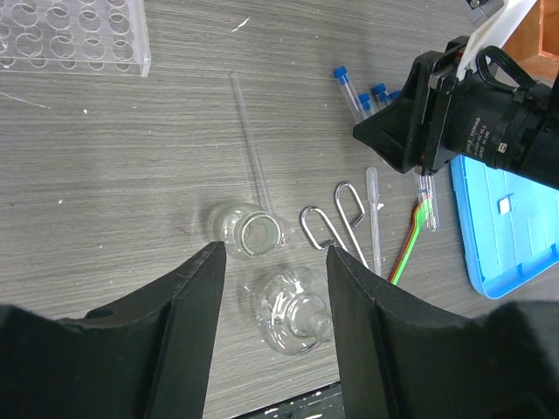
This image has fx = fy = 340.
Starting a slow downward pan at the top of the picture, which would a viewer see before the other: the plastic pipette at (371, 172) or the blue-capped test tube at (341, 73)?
The blue-capped test tube
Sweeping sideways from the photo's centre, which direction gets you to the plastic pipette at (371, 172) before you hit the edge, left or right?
Right
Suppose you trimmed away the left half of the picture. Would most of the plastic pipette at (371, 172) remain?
Yes
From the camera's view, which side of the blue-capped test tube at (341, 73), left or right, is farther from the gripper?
Right
